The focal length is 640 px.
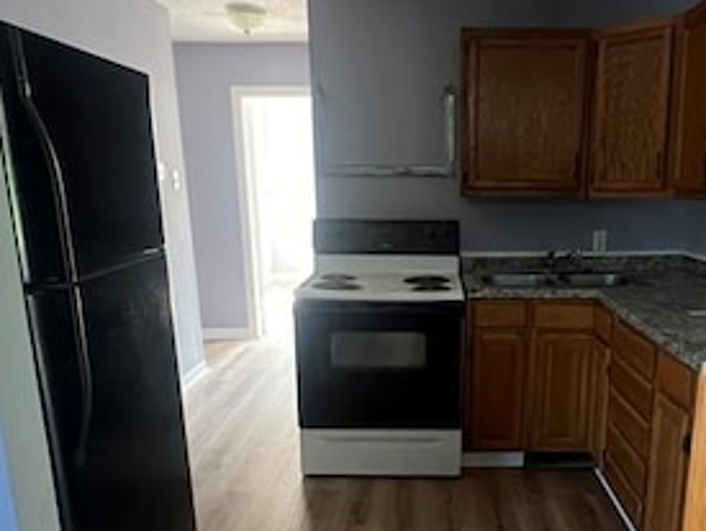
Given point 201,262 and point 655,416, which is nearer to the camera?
point 655,416

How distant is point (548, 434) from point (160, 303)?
6.25 ft

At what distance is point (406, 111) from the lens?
3543 millimetres

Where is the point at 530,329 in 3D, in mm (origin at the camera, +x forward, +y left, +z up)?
(2894, -848, -312)

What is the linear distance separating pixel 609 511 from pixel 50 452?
2200 millimetres

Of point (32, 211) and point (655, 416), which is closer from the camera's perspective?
point (32, 211)

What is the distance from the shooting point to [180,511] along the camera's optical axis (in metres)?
2.09

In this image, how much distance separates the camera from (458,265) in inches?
136

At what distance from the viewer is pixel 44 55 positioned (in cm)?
154

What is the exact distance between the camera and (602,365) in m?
2.73

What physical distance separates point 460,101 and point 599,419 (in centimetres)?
172

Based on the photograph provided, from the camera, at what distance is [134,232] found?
1.88m

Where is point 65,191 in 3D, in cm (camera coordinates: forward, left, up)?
(152, 59, 14)

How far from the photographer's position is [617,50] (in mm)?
2988

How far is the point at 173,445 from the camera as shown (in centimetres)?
206

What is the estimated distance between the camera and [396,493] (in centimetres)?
287

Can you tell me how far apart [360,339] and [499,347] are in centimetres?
65

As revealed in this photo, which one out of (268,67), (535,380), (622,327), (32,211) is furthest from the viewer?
(268,67)

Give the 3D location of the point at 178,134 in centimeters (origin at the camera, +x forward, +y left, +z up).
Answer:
(483, 113, 85)

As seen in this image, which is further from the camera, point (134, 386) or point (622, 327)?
point (622, 327)

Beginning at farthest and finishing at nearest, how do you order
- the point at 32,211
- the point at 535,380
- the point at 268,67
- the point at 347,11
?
the point at 268,67 → the point at 347,11 → the point at 535,380 → the point at 32,211

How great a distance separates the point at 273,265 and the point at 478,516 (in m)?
7.01

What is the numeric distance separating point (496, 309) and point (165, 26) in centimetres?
305
